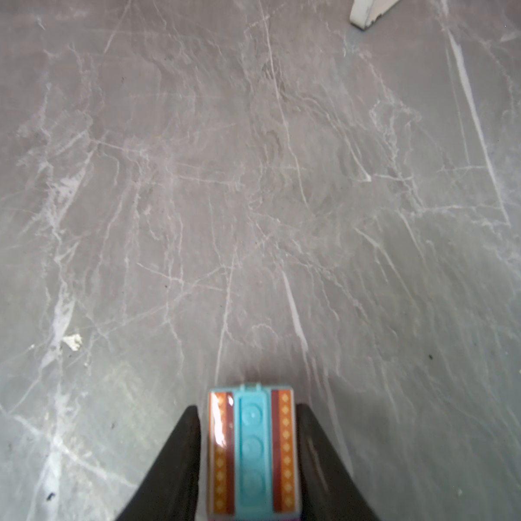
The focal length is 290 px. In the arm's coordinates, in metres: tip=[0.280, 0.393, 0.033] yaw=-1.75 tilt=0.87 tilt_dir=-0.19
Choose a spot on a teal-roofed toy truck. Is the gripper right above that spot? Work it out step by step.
Teal-roofed toy truck: pixel (251, 450)
Spot straight below the gripper: (243, 418)
Error right in the image: about 0.002 m
Error up in the image: about -0.006 m
Image right, in the arm's axes = (cos(yaw), sin(yaw)) = (cos(-1.75), sin(-1.75)) = (-0.178, -0.984)
Image up, in the arm's axes = (-sin(yaw), cos(yaw)) = (0.984, -0.178)
Move = error right * image right + error up * image up = 0.002 * (-0.178, -0.984) + (-0.006) * (0.984, -0.178) = (-0.006, -0.001) m
Target = tip + move = (0.280, 0.393) + (-0.006, -0.001) = (0.274, 0.392) m
Distance to move = sqrt((-0.006)^2 + (-0.001)^2) = 0.006 m
Lined up (within 0.02 m)? 0.006 < 0.02, so yes
